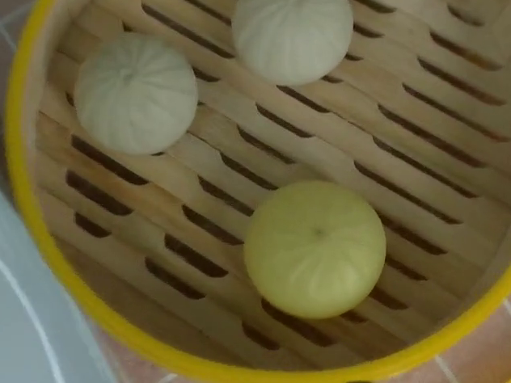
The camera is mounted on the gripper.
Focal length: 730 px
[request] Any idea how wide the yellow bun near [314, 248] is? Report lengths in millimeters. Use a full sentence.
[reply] The width of the yellow bun near [314, 248] is 52 mm.
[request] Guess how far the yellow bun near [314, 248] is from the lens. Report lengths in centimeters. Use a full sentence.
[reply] The range from the camera to the yellow bun near [314, 248] is 26.6 cm.
